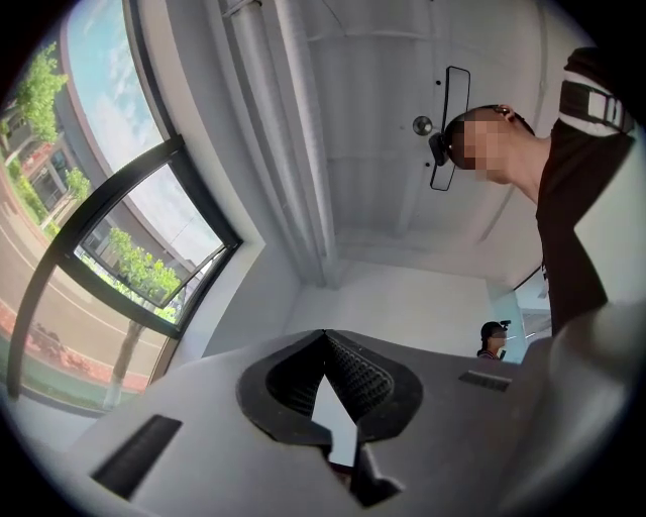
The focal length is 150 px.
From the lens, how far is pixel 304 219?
1130 millimetres

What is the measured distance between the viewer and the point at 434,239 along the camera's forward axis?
2.248 metres

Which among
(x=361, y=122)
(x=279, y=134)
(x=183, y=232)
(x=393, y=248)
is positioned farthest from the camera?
(x=393, y=248)

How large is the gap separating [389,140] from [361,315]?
210.1 cm

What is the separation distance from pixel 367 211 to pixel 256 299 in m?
2.018

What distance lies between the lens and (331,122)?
56.71 inches

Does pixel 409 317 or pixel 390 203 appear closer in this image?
pixel 409 317

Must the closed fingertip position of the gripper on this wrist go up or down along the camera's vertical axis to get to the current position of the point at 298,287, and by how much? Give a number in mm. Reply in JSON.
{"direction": "down", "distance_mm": 326}

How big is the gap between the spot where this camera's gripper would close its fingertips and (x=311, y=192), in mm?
964

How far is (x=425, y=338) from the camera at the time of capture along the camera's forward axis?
1.420 m

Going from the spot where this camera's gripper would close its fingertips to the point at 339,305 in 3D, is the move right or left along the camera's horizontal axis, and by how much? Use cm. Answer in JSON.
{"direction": "right", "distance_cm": 21.4}

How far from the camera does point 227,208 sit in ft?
3.091

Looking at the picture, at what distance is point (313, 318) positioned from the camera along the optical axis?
5.794ft

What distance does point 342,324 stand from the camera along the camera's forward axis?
1679 mm

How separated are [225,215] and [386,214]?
2149 millimetres

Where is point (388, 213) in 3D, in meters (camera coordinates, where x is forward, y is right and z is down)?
(2.208, 1.031, -0.697)

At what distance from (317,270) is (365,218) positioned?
1331 mm

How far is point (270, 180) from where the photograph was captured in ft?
3.085

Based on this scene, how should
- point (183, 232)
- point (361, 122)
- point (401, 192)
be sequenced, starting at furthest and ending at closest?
point (401, 192) > point (361, 122) > point (183, 232)

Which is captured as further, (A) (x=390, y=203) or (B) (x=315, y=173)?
(A) (x=390, y=203)

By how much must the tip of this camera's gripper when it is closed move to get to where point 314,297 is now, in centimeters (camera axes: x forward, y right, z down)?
(183.9, -10.4, 45.8)

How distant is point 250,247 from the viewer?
1.174 meters

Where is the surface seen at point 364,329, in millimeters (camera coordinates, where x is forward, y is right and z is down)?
(1605, 490, 814)

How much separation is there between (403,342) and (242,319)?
5.323 ft

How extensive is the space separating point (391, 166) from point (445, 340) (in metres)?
2.223

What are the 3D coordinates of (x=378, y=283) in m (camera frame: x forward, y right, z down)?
(1.952, 0.752, 0.335)
